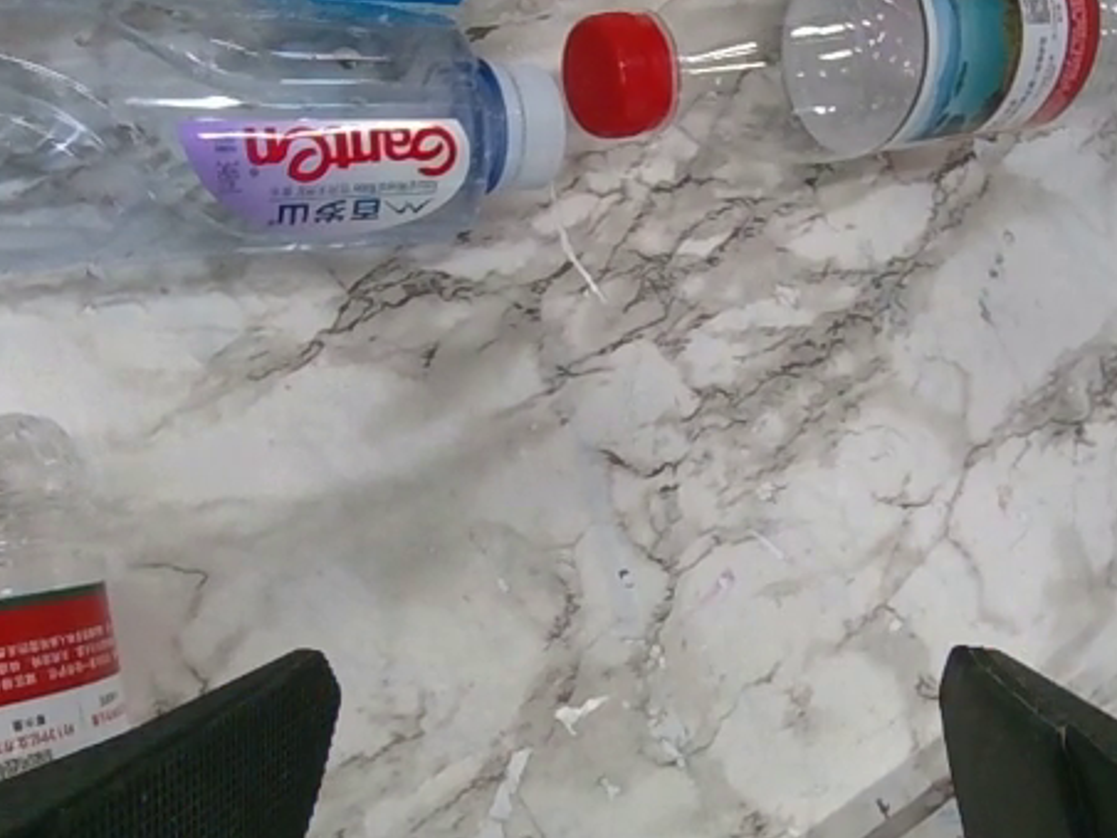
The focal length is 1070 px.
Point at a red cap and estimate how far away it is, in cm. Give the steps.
Position in the image: (621, 55)
Edges: (564, 76), (675, 76)
Size in the image = 675 - 564 = 111 px
Physical size ~ 3.0 cm
Depth = focal length * physical size / size in the image = 1070 * 3.0 / 111 = 28.9 cm
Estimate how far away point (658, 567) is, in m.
0.335
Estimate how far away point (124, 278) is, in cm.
25.5
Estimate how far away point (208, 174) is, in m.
0.223
